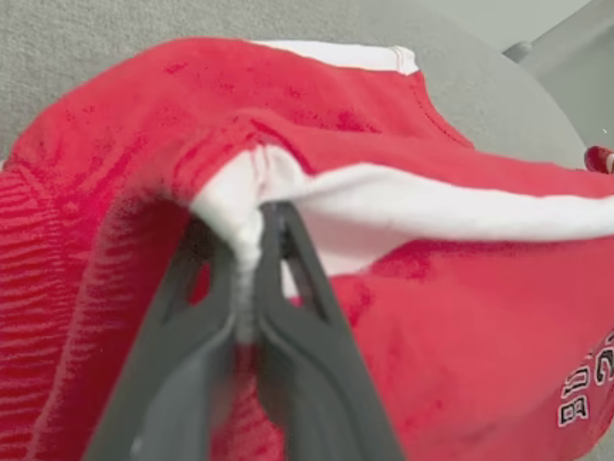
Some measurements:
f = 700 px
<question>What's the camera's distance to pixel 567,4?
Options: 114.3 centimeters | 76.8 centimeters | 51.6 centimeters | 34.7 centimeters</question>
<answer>114.3 centimeters</answer>
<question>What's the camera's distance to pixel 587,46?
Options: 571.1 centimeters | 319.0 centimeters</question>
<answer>319.0 centimeters</answer>
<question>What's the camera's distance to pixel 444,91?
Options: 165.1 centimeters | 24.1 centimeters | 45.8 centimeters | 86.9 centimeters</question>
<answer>45.8 centimeters</answer>
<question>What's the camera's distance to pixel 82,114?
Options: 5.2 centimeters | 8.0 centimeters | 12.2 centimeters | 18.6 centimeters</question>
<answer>18.6 centimeters</answer>
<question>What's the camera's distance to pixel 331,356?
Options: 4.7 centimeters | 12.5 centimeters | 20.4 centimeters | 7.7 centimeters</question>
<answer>7.7 centimeters</answer>
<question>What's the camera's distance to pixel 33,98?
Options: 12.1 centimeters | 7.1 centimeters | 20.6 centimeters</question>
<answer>20.6 centimeters</answer>
